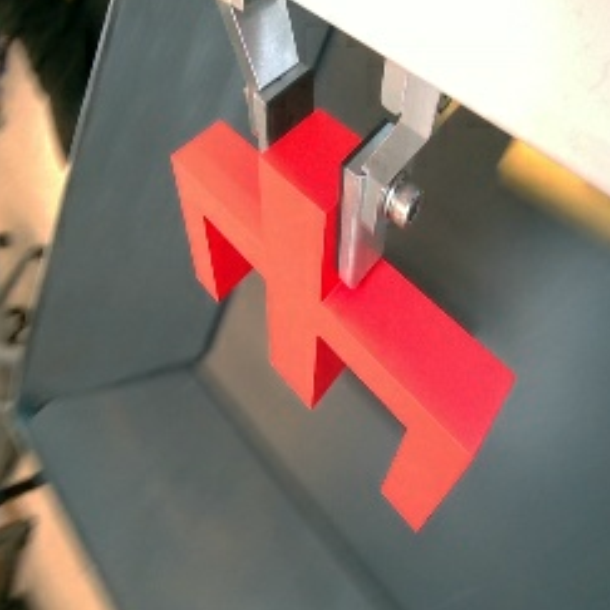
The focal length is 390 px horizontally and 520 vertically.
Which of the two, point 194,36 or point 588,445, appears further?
point 194,36

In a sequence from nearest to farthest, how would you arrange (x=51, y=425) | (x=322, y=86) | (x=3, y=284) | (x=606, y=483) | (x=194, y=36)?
1. (x=606, y=483)
2. (x=194, y=36)
3. (x=322, y=86)
4. (x=51, y=425)
5. (x=3, y=284)

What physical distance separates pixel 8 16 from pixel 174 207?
56.1cm

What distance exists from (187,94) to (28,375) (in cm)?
34.4

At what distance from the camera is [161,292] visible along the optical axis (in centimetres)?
50.1

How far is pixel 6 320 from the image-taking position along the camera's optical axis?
6.813 feet

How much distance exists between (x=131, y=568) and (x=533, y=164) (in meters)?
0.500

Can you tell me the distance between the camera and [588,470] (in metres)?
0.340

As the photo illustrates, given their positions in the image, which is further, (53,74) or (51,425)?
(53,74)

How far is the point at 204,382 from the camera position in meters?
0.536

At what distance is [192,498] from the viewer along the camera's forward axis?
0.466m

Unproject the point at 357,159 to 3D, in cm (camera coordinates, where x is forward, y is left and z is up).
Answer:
(11.1, -1.5, 3.1)

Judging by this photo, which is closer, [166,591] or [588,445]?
[588,445]

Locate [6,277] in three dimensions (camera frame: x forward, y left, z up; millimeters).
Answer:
(2211, 1722, 120)

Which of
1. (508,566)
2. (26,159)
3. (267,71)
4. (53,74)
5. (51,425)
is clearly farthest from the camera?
(26,159)

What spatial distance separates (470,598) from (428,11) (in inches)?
16.98

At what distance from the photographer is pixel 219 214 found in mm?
169

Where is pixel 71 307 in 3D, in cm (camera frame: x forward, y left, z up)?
(48.8, 29.6, -0.2)

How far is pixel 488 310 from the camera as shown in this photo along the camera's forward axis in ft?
1.234

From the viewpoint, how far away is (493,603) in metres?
0.376

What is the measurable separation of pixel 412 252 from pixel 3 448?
2.340m

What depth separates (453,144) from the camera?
388 millimetres

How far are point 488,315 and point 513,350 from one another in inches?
1.28
